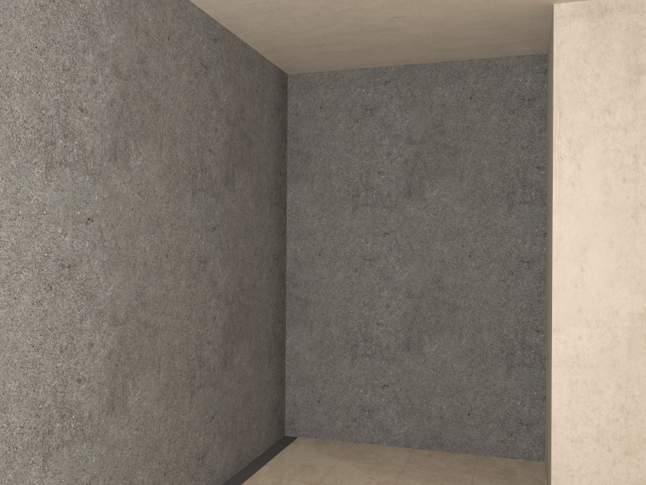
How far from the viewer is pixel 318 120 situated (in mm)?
4279

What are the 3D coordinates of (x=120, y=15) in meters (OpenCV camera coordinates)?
(-0.82, -0.92, 2.55)

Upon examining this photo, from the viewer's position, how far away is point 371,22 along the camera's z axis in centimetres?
334

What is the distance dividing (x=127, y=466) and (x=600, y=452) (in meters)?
2.17

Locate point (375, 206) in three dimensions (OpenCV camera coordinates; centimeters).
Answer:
(35, -24, 415)

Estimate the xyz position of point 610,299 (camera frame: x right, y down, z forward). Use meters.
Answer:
(1.37, 0.27, 2.98)

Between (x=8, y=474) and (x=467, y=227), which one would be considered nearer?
(x=8, y=474)

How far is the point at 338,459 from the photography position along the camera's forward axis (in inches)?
151

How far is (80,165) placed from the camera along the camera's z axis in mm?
2316

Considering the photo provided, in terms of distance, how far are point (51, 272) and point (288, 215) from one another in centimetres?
229

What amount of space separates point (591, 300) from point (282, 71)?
2468 mm

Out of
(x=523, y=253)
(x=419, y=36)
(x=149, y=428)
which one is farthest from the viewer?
(x=523, y=253)

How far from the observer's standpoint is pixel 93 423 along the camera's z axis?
2392mm

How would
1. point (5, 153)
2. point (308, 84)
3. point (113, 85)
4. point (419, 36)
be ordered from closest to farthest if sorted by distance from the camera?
point (5, 153), point (113, 85), point (419, 36), point (308, 84)

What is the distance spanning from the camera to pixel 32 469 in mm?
2096

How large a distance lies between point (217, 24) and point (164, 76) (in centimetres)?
65

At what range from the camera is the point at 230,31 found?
3.50 m

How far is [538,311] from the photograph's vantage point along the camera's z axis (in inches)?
151

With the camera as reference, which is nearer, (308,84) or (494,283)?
(494,283)

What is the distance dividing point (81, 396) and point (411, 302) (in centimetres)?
229

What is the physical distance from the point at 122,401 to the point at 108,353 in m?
0.23

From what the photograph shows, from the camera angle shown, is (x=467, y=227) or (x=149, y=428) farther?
(x=467, y=227)

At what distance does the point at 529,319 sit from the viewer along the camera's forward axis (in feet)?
12.6
